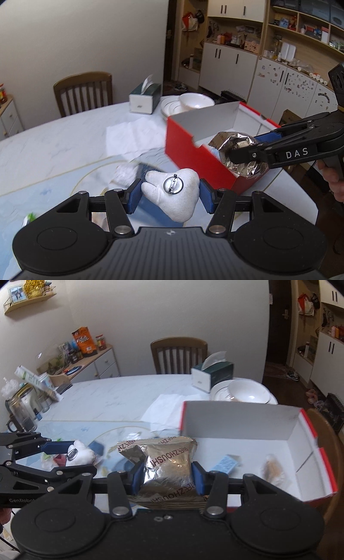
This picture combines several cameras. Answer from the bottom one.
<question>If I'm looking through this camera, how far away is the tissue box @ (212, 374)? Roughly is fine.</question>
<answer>around 479 millimeters</answer>
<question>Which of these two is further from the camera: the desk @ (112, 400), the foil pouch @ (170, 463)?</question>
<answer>the desk</answer>
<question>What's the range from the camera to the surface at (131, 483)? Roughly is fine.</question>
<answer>around 93 millimeters</answer>
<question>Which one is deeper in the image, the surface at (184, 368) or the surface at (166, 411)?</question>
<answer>the surface at (184, 368)</answer>
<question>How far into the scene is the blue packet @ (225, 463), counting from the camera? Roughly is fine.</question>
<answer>around 292 millimeters</answer>
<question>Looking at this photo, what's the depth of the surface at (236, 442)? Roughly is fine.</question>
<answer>around 361 millimeters</answer>
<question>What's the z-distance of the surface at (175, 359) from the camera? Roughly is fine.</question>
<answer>around 1213 millimeters</answer>
